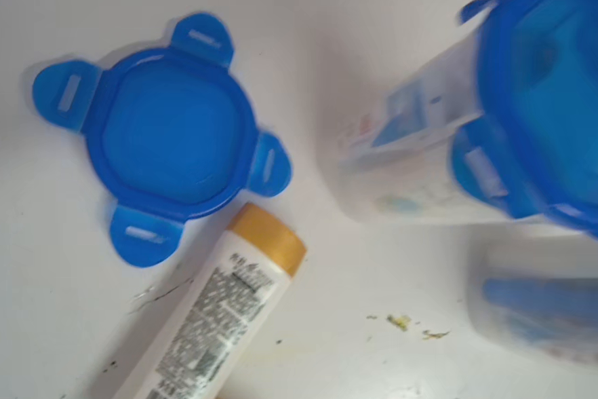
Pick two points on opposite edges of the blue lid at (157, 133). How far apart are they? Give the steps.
Real size: about 8.7 cm
Opposite edges: (95, 169), (240, 87)
Apparent size = sqrt((240 - 95)^2 + (169 - 87)^2) = 167 px
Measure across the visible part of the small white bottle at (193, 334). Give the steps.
Real size: about 3.7 cm
Opposite edges: (169, 319), (235, 360)
Apparent size = sqrt((235 - 169)^2 + (360 - 319)^2) = 78 px
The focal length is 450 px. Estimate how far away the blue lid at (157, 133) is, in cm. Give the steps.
Distance = focal length * real size / apparent size = 450 * 8.7 / 167 = 23.4 cm
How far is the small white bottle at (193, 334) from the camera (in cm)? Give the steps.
Distance = focal length * real size / apparent size = 450 * 3.7 / 78 = 21.3 cm
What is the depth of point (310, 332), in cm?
25.9
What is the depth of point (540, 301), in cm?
25.5
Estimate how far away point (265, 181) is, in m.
0.259
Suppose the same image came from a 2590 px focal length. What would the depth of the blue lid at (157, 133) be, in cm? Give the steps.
Distance = focal length * real size / apparent size = 2590 * 8.7 / 167 = 134.9 cm
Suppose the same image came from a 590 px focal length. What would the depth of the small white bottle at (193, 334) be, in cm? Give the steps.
Distance = focal length * real size / apparent size = 590 * 3.7 / 78 = 28.0 cm
